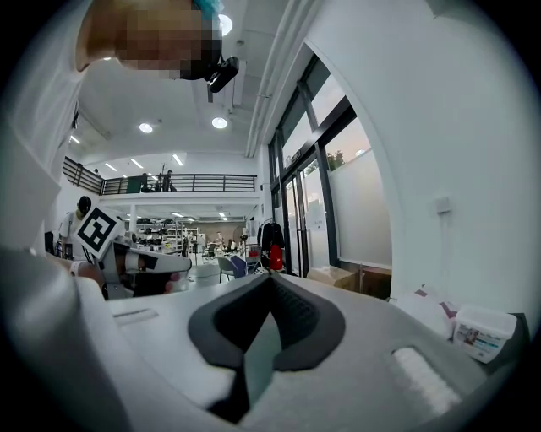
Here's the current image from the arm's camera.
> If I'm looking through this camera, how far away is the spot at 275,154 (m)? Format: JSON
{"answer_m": 4.14}
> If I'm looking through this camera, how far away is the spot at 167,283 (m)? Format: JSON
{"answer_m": 0.17}
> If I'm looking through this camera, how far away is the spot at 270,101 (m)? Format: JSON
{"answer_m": 2.97}
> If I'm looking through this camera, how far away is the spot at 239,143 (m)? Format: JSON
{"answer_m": 5.06}
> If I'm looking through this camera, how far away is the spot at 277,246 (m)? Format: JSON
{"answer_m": 2.95}
